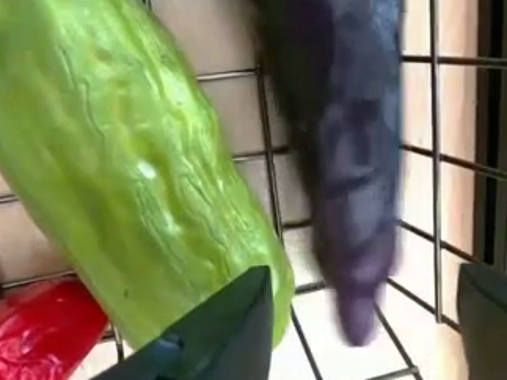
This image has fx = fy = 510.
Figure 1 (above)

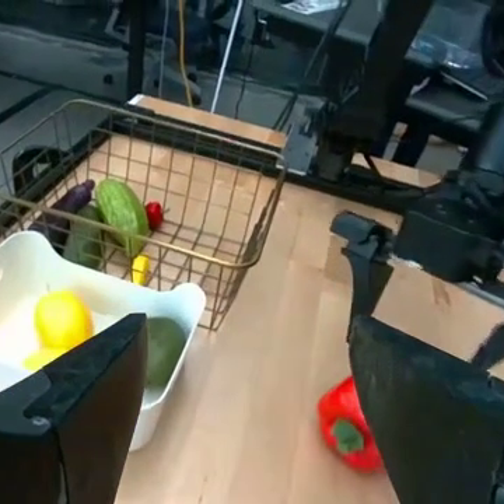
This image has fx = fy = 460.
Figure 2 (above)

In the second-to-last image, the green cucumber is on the left.
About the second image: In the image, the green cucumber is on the left.
